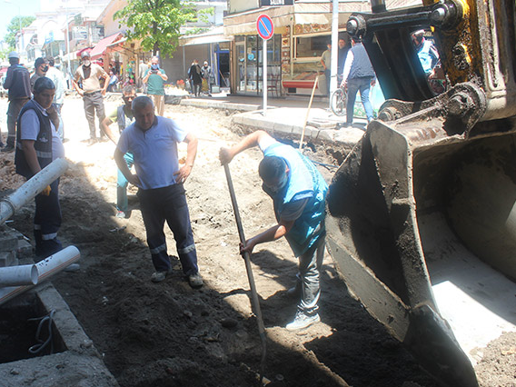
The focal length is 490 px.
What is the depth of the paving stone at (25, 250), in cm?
431.6
